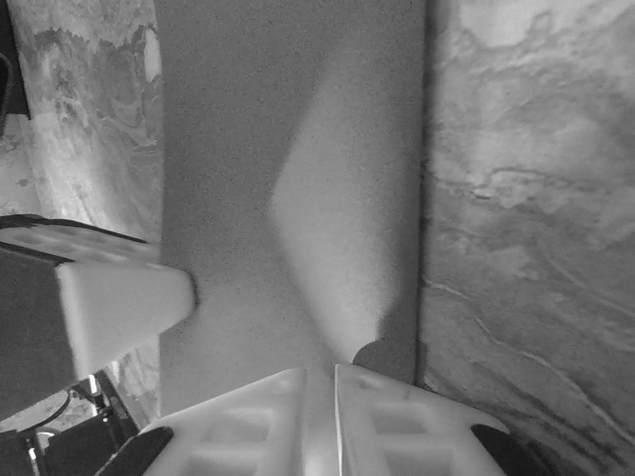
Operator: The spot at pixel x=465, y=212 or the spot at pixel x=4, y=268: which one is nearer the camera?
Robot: spot at pixel x=465, y=212
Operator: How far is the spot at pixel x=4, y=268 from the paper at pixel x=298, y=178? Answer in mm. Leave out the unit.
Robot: 89
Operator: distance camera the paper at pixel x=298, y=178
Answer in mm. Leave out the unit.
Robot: 89
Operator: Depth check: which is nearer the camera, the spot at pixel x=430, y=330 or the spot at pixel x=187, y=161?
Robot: spot at pixel x=430, y=330
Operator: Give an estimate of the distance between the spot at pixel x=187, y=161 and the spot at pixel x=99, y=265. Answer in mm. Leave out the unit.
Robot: 41
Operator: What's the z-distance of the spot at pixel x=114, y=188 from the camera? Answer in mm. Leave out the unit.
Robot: 225
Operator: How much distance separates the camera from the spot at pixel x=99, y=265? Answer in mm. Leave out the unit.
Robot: 116
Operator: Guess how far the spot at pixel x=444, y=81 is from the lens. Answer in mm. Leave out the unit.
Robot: 60
